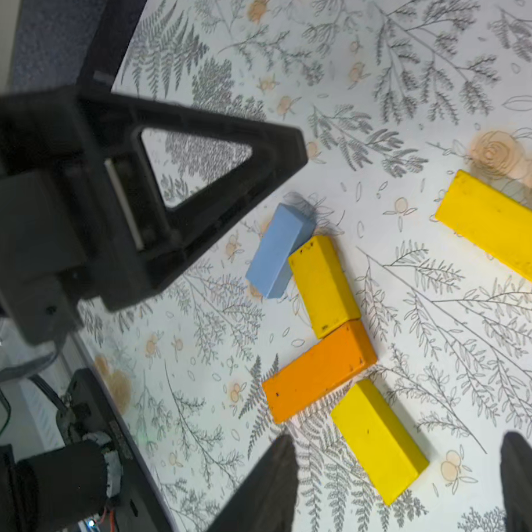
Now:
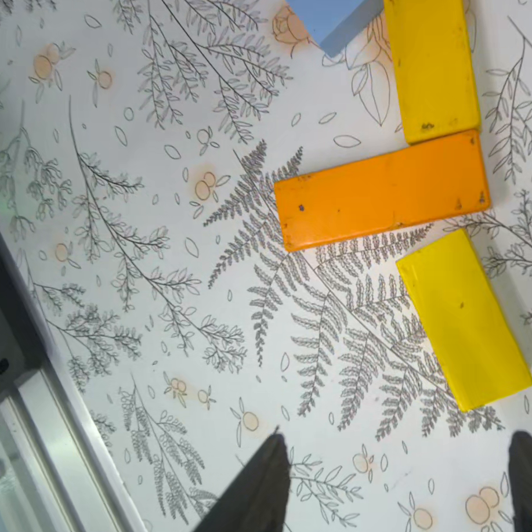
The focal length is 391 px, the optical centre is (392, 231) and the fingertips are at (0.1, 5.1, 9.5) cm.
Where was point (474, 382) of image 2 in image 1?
[388, 482]
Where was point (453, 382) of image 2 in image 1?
[377, 486]
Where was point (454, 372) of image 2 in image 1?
[374, 479]
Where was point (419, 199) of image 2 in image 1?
[332, 371]
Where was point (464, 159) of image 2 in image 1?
[347, 340]
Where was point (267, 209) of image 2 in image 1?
[266, 398]
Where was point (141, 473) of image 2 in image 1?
out of view
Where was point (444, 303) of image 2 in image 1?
[358, 433]
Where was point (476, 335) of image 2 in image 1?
[379, 450]
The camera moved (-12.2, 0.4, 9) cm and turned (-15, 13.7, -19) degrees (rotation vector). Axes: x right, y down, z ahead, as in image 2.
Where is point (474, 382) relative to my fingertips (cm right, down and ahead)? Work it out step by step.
Same point in image 1: (388, 482)
Lens distortion: small
Without the rotation = (388, 482) rotated by (15, -13.7, 19) degrees = (238, 338)
Disparity in x = 238 - 474 = -236 px
Pixels from centre = 238 - 392 = -154 px
Depth = (focal length * move right - pixels from centre * move ahead) / disparity = (391 * (-12.2) - (-154) * 9) / (-236) = (-4770.2 - (-1386)) / (-236) = -3384.2 / (-236) = 14.3 cm
Right of the camera: about 3.0 cm
Down from the camera: about 5.1 cm
From the fingertips = (right, down, depth) - fingertips = (3.0, 5.1, 14.3) - (0.1, 5.1, 9.5) = (2.9, 0.0, 4.8) cm
Between the fingers? no
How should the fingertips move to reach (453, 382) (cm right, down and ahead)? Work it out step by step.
Same point in image 1: (377, 486)
Lens distortion: small
Without the rotation = (377, 486) rotated by (15, -13.7, 19) degrees = (227, 339)
Disparity in x = 227 - 453 = -226 px
Pixels from centre = 227 - 392 = -165 px
Depth = (focal length * move right - pixels from centre * move ahead) / disparity = (391 * (-12.2) - (-165) * 9) / (-226) = (-4770.2 - (-1485)) / (-226) = -3285.2 / (-226) = 14.5 cm
Right of the camera: about 2.3 cm
Down from the camera: about 5.2 cm
From the fingertips = (right, down, depth) - fingertips = (2.3, 5.2, 14.5) - (0.1, 5.1, 9.5) = (2.2, 0.1, 5.0) cm
Between the fingers? no
